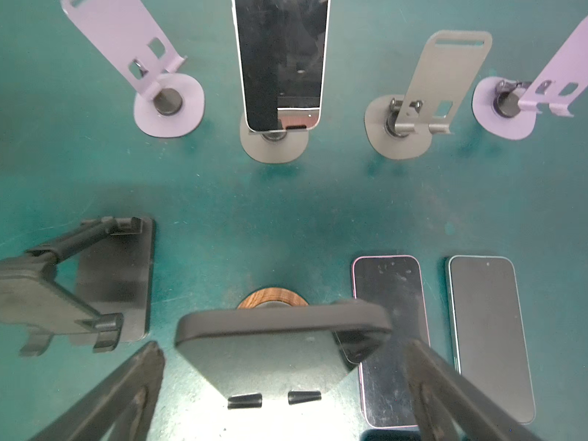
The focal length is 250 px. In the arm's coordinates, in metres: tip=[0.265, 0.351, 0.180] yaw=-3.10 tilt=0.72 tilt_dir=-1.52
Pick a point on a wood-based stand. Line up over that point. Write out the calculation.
Wood-based stand: pixel (272, 298)
Spot straight below the gripper: (283, 309)
Gap right in the image ≈ -0.012 m
Gap up in the image ≈ 0.010 m
Image right, in the arm's axes = (cos(yaw), sin(yaw)) = (cos(-3.10), sin(-3.10)) = (-0.999, -0.042)
Image up, in the arm's axes = (-sin(yaw), cos(yaw)) = (0.042, -0.999)
Move = gap right · image right + gap up · image up = -0.012 · (-0.999, -0.042) + 0.010 · (0.042, -0.999) = (0.012, -0.009) m
Goal = tip + move = (0.265, 0.351) + (0.012, -0.009) = (0.277, 0.342) m
Length of the move = √(0.012² + (-0.009)²) = 0.015 m
Lined up before moving (within 0.02 m)? 0.015 < 0.02, so yes
